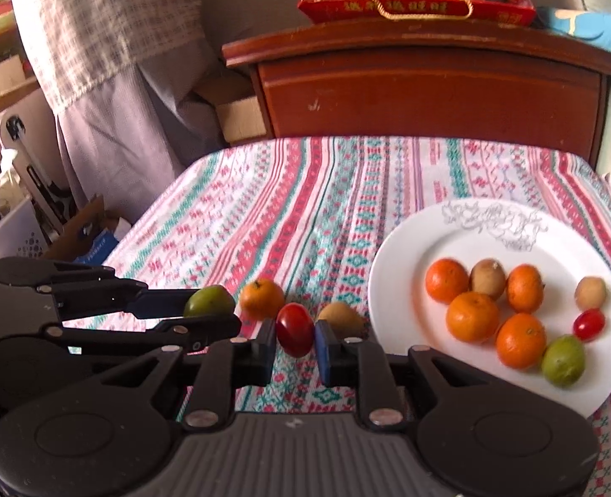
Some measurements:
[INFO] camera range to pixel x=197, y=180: 41.5 cm
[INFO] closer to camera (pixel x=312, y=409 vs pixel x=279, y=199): pixel x=312, y=409
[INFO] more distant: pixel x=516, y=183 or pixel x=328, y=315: pixel x=516, y=183
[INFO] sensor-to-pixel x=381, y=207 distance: 29.0 cm
